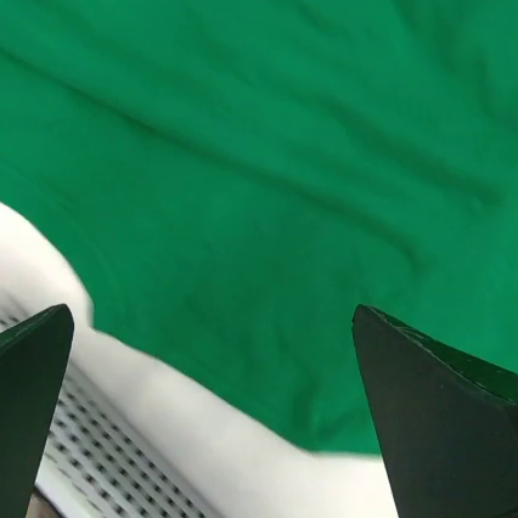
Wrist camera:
Prompt: how much do we shift the wrist sideways to center the fingers on the white basket at (100, 467)
A: left by 2.5 in
B: right by 2.5 in
Response: A

Prompt: What's the horizontal offset of the green cloth at (257, 150) from the tool tip in this view?
A: right by 0.9 in
B: left by 0.9 in
Response: A

Prompt: Robot self-check: advance 2.5 in in gripper direction; still short of the green cloth at (257, 150)?
A: Yes
B: No
Response: A

